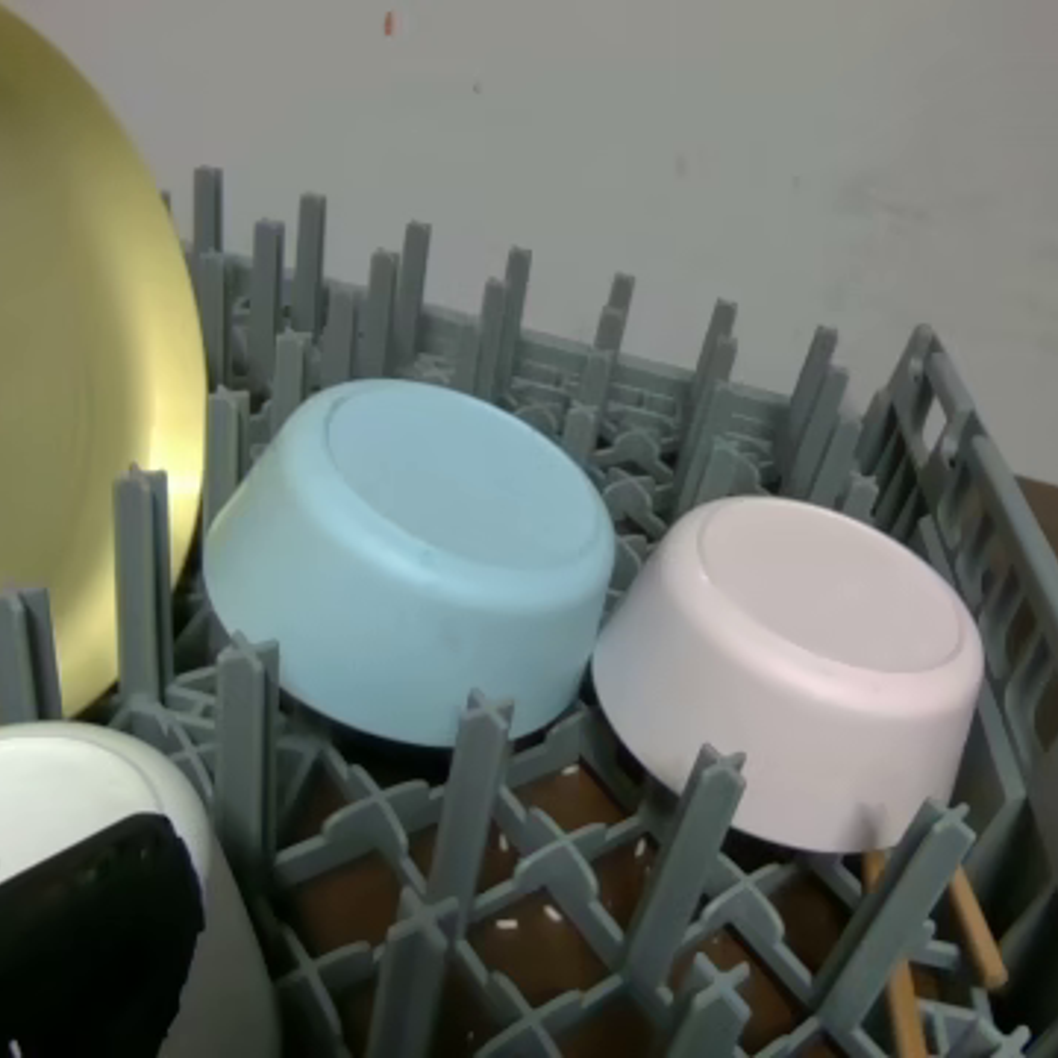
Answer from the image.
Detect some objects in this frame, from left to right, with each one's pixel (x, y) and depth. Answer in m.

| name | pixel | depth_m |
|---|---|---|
| light blue bowl | [407, 551] | 0.231 |
| white bowl | [806, 642] | 0.247 |

